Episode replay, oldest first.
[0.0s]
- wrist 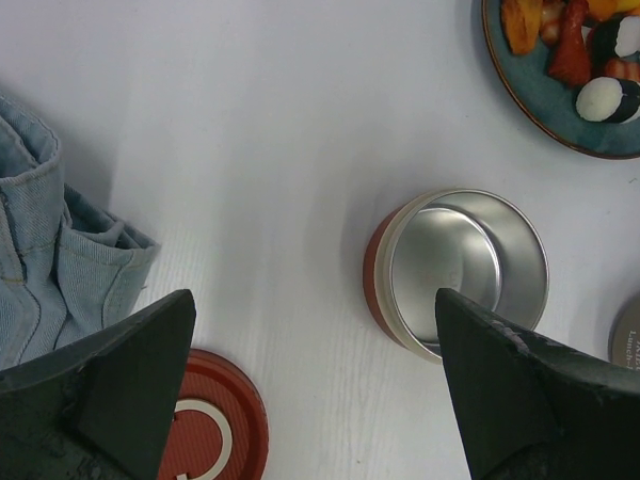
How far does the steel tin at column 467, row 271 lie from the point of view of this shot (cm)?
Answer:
Roughly 31.3 cm.
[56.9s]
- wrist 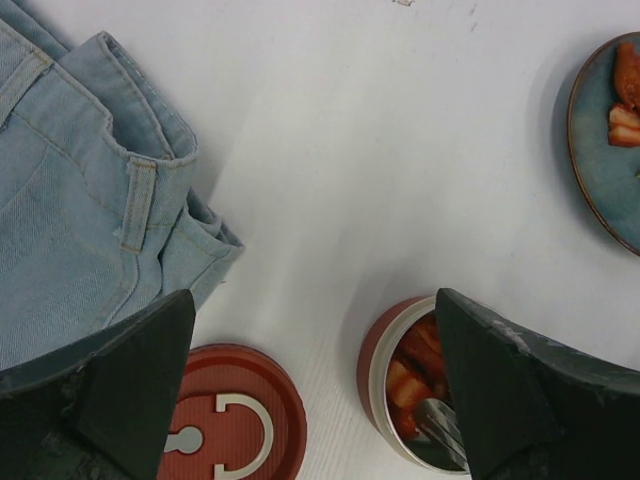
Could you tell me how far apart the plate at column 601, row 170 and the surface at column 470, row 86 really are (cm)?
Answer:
Roughly 13.9 cm.
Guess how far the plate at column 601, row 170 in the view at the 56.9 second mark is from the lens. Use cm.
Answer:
Roughly 36.2 cm.
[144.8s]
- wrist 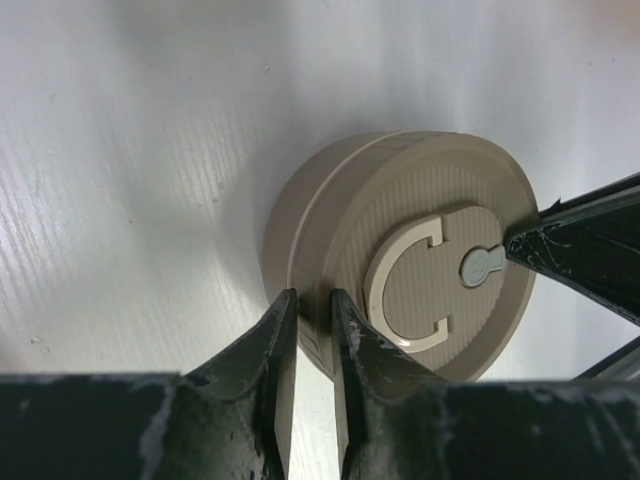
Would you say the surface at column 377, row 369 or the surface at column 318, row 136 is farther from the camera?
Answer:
The surface at column 318, row 136.
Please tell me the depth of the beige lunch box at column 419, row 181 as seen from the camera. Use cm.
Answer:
Roughly 15.1 cm.
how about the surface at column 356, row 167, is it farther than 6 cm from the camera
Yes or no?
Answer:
Yes.
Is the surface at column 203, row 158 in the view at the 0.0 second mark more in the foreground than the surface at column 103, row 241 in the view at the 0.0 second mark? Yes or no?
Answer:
No.
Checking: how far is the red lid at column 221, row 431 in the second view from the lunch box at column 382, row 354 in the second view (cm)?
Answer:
Roughly 11.4 cm.
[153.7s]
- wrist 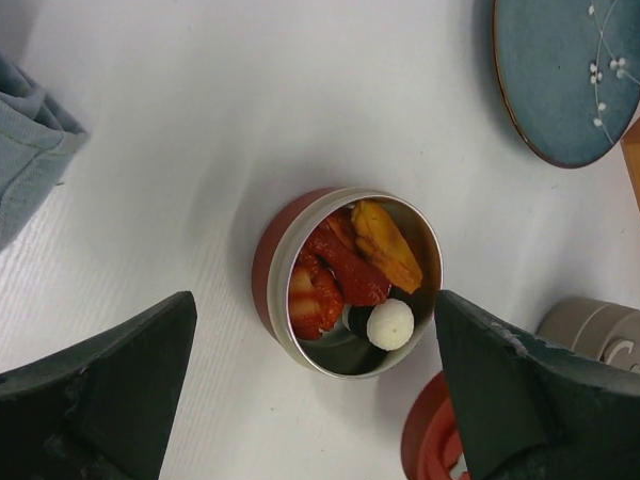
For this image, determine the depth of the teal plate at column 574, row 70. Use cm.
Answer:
Roughly 37.1 cm.
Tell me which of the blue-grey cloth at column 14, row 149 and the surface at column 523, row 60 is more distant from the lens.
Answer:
The surface at column 523, row 60.
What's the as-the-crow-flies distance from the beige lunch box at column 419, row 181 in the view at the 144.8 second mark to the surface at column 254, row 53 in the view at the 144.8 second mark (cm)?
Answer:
Roughly 8.6 cm.
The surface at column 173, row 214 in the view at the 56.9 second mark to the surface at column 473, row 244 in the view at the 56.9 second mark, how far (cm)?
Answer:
Roughly 23.2 cm.
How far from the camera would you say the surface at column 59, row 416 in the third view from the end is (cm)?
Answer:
Roughly 7.1 cm.
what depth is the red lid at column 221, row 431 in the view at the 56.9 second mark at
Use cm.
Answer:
Roughly 26.3 cm.
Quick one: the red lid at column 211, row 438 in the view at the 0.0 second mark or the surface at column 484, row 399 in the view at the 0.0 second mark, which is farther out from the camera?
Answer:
The red lid at column 211, row 438 in the view at the 0.0 second mark.
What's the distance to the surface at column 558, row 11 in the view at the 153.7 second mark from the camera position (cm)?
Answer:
Roughly 35.1 cm.
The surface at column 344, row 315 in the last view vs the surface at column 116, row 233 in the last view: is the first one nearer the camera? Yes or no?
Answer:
No.
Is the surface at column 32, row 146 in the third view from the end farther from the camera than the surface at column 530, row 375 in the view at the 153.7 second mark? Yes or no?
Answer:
Yes.
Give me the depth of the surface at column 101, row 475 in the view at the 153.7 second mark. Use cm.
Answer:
Roughly 8.3 cm.
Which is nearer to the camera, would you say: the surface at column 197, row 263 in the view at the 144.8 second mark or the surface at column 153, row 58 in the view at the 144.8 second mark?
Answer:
The surface at column 153, row 58 in the view at the 144.8 second mark.
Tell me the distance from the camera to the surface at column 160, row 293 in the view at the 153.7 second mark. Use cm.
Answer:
Roughly 23.9 cm.
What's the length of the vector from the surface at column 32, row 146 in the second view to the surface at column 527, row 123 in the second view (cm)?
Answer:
Roughly 37.9 cm.
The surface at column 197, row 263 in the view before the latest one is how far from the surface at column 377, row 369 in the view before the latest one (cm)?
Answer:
Roughly 11.9 cm.
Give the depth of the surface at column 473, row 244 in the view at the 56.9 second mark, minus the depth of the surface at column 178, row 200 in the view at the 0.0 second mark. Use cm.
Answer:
6.0 cm.
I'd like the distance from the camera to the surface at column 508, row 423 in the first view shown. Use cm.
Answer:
Roughly 9.1 cm.
